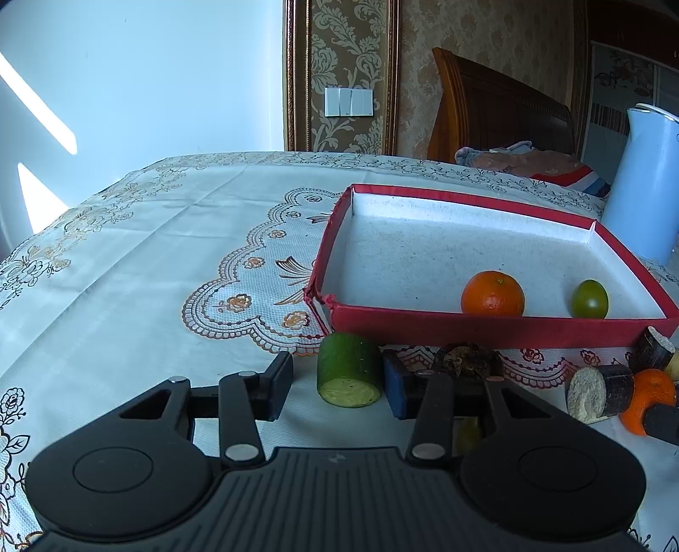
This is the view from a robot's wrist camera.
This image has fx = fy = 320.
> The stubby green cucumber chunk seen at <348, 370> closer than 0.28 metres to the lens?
yes
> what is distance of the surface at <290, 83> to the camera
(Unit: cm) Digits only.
72.7
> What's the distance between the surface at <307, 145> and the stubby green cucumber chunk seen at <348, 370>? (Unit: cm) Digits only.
85.3
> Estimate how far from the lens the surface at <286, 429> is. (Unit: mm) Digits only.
138
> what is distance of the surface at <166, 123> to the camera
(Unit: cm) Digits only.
67.0
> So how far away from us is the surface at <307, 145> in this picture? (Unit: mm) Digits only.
859
